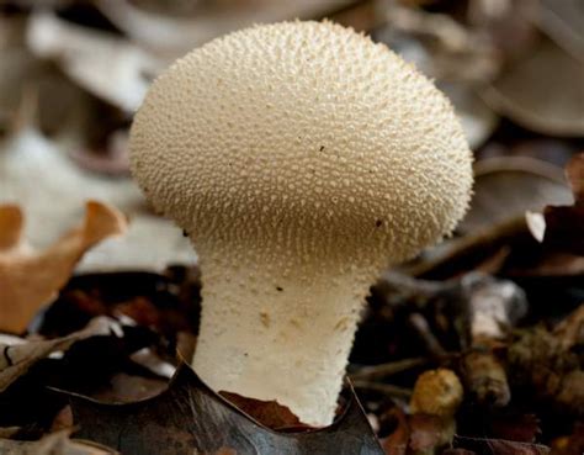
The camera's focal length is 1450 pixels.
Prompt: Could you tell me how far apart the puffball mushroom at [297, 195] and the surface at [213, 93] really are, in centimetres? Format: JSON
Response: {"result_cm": 1.8}

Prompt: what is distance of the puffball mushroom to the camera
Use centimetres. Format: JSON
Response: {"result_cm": 18.7}

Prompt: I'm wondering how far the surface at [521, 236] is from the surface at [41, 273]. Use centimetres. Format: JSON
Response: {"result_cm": 8.3}

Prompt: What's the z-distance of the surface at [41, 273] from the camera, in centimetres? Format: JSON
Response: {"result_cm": 24.7}

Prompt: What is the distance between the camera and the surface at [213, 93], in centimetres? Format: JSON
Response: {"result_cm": 19.0}

